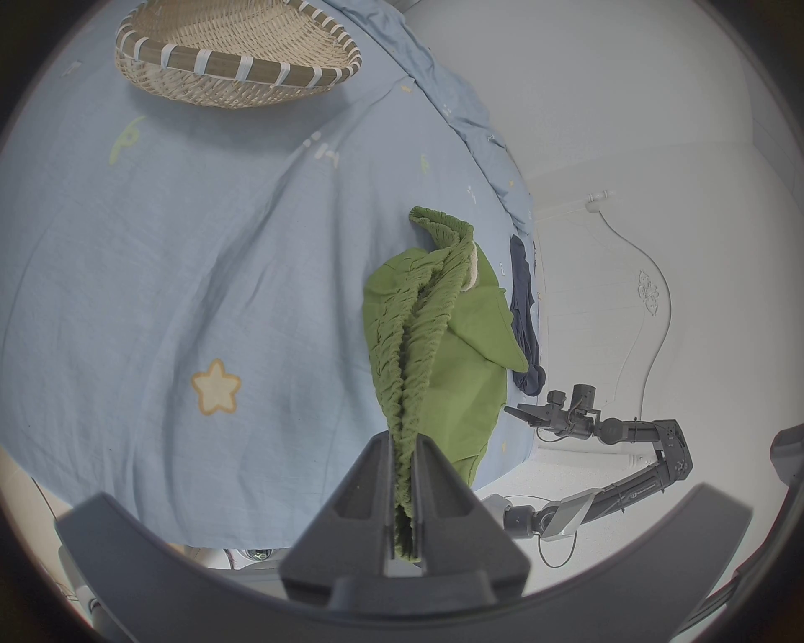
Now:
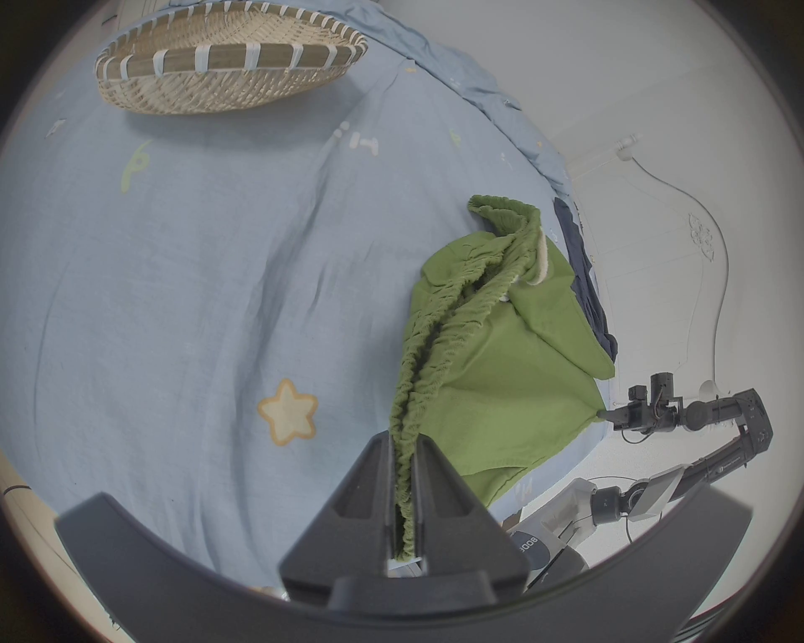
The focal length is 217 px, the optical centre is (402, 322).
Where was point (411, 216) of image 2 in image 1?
[356, 233]
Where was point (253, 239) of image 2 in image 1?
[210, 234]
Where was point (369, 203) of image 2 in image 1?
[319, 216]
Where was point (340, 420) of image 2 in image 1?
[258, 401]
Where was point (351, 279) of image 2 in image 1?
[288, 283]
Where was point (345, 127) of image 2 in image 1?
[316, 137]
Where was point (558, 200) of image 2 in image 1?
[515, 237]
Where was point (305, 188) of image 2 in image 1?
[265, 194]
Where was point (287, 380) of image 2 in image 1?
[218, 360]
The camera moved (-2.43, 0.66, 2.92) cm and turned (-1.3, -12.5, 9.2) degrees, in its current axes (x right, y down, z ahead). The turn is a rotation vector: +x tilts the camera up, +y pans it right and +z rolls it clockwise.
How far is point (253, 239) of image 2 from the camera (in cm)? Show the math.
Same point in image 1: (210, 234)
Lens distortion: too large to triangulate
Depth by eye ≈ 11.6 cm
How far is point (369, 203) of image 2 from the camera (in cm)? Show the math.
Same point in image 1: (319, 216)
Lens distortion: too large to triangulate
Depth by eye ≈ 17.1 cm
